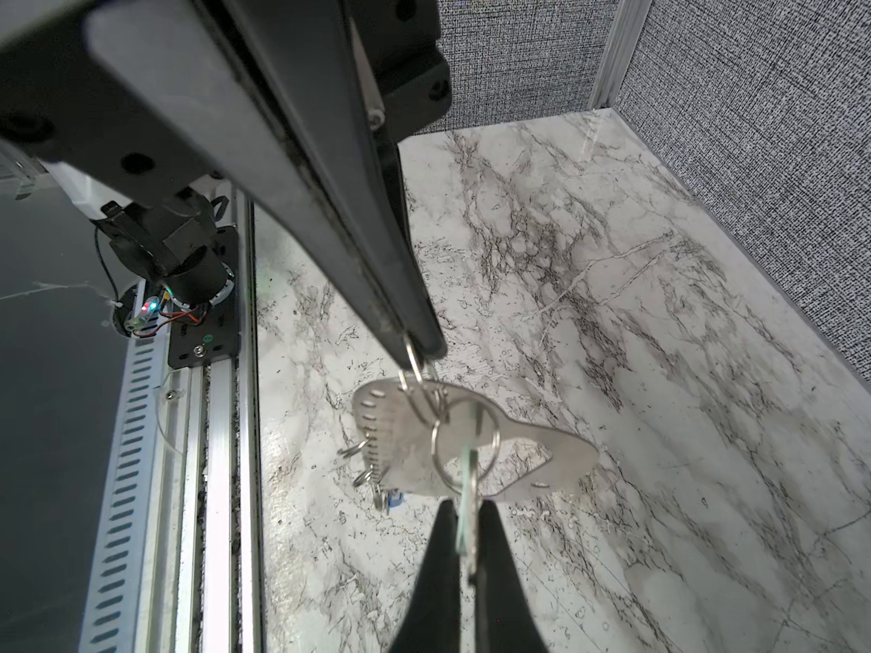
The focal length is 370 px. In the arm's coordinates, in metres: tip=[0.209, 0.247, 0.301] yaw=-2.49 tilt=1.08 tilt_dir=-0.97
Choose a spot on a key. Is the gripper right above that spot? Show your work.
Key: pixel (475, 543)
Spot straight below the gripper: (439, 568)
Gap right in the picture ≈ 0.000 m
Gap up in the picture ≈ -0.006 m (measured in the arm's xy plane; from this camera angle, the point appears above the landing spot)
Picture right, in the arm's axes = (cos(yaw), sin(yaw)) = (cos(-2.49), sin(-2.49)) = (-0.795, -0.606)
Picture up, in the arm's axes = (-sin(yaw), cos(yaw)) = (0.606, -0.795)
Move = gap right · picture right + gap up · picture up = 0.000 · (-0.795, -0.606) + (-0.006) · (0.606, -0.795) = (-0.004, 0.005) m
Target = tip + move = (0.209, 0.247) + (-0.004, 0.005) = (0.205, 0.252) m
Length of the move = √((-0.004)² + 0.005²) = 0.006 m
Lined up (within 0.02 m)? 0.006 < 0.02, so yes
